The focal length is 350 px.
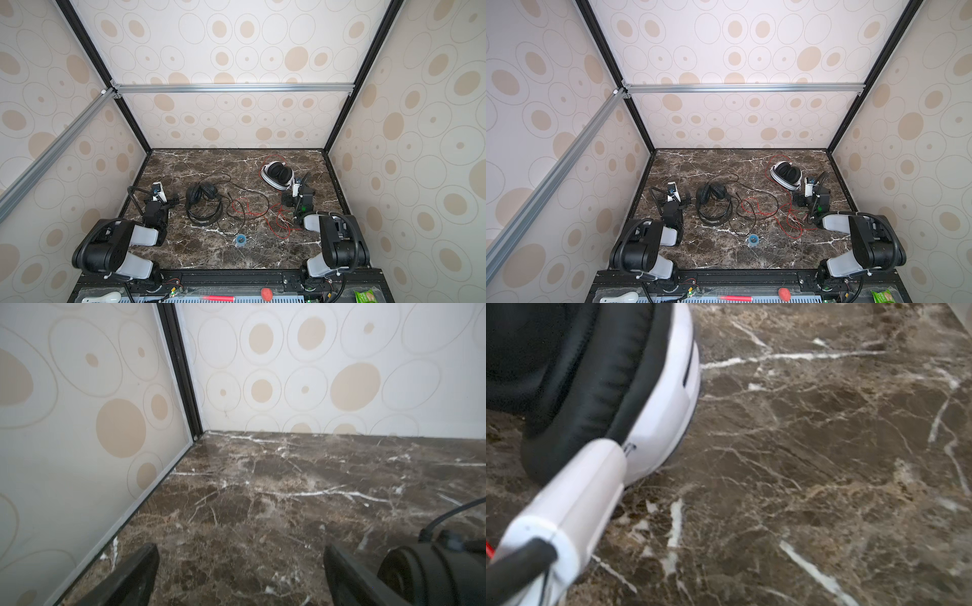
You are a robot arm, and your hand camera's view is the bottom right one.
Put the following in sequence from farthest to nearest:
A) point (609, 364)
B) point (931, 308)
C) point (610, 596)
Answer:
point (931, 308) → point (610, 596) → point (609, 364)

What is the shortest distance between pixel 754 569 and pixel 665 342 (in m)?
0.108

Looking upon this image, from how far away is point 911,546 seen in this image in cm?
20.5

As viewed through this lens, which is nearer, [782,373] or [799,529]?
[799,529]

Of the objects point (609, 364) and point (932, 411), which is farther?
point (932, 411)

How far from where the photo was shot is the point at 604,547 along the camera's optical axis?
16.0 cm

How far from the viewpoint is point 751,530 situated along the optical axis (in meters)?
0.187

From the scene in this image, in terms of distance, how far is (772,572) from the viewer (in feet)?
0.582

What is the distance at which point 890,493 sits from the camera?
22.1 cm

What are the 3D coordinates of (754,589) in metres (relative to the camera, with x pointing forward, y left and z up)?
(0.170, -0.010, -0.059)

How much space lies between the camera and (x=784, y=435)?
0.227 meters

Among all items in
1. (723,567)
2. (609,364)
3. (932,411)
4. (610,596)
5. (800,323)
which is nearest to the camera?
(609,364)

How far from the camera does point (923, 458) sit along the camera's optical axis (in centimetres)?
24.1

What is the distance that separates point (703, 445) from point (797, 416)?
2.53 inches

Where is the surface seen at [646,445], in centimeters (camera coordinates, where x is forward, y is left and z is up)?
(12.8, 3.1, 0.3)

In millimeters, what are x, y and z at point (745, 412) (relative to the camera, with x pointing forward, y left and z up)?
(230, -8, 24)

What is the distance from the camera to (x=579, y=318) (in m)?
0.122

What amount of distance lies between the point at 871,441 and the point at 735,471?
0.088 meters

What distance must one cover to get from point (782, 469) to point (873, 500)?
0.159 ft

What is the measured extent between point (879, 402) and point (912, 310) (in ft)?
0.373

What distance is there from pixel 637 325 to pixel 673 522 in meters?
0.094

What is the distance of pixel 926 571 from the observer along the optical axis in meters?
0.200

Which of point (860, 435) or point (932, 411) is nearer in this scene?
point (860, 435)
